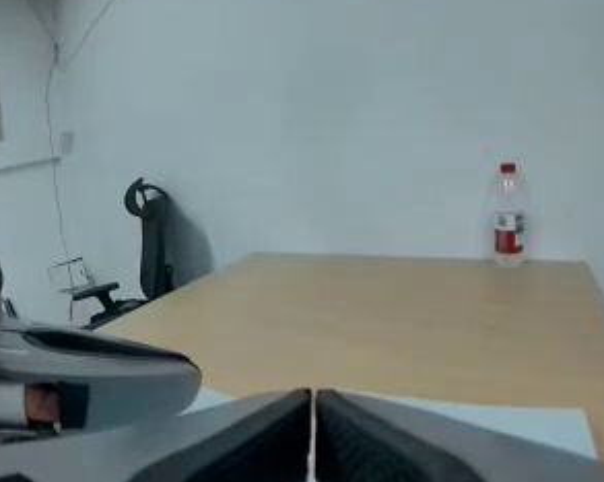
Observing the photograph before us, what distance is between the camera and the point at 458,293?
22.20 inches

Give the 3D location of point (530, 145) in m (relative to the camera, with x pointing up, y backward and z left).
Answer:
(0.207, -0.557, -0.492)

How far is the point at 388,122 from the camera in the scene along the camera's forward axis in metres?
0.724

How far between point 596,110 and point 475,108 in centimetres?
26.3

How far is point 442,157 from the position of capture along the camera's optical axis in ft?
2.227

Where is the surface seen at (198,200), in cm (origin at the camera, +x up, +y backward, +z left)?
(16.3, -123.5, 42.2)

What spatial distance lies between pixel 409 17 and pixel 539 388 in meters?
0.774

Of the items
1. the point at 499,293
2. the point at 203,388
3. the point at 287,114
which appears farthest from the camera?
the point at 287,114

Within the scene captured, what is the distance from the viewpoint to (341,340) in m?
0.496

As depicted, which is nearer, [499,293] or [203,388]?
[203,388]

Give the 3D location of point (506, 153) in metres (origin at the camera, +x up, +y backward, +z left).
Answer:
(0.193, -0.593, -0.449)

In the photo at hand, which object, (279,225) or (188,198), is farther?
(188,198)

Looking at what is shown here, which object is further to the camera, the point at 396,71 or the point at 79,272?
the point at 79,272

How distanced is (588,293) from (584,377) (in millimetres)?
243

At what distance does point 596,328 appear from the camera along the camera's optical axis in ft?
1.155

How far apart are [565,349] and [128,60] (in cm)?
182.9

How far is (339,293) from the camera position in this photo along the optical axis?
67.2cm

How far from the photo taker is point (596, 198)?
502 millimetres

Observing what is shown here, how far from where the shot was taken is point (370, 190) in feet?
2.660

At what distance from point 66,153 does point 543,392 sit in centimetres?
275.4

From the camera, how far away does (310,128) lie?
854mm

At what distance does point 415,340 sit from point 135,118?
152.4 cm

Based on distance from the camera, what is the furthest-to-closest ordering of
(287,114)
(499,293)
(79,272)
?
(79,272)
(287,114)
(499,293)
